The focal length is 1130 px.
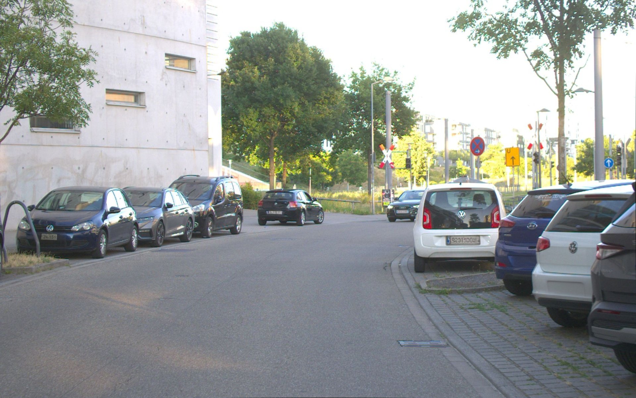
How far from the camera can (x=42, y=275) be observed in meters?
18.8

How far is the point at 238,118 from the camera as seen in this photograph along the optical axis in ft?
219

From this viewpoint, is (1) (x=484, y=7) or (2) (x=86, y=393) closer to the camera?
(2) (x=86, y=393)

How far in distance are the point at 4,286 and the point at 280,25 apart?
175 feet

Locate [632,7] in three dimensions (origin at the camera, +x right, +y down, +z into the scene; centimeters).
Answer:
(491, -289, 1758)

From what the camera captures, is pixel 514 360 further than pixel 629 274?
Yes

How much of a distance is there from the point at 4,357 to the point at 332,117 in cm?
5901

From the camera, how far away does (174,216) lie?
93.1 ft

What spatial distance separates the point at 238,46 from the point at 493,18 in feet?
166

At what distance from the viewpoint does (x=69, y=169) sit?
36.8 metres

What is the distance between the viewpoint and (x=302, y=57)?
2598 inches

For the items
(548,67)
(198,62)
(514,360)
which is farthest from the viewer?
(198,62)

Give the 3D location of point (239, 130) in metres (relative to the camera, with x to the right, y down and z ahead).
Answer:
(-4.44, -3.72, 66.00)

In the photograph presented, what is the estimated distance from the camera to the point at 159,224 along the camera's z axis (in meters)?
27.6

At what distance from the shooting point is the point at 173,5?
41.4 metres

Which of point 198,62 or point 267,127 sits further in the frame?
point 267,127

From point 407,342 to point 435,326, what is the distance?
1.43m

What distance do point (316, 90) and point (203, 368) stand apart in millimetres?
57146

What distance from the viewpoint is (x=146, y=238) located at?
26.1 meters

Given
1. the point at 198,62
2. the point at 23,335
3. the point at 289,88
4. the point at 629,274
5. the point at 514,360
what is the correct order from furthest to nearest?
the point at 289,88
the point at 198,62
the point at 23,335
the point at 514,360
the point at 629,274

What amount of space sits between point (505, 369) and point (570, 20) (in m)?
9.21

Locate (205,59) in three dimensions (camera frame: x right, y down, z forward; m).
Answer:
(-4.21, -5.15, 43.36)

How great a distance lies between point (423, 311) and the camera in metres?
14.2
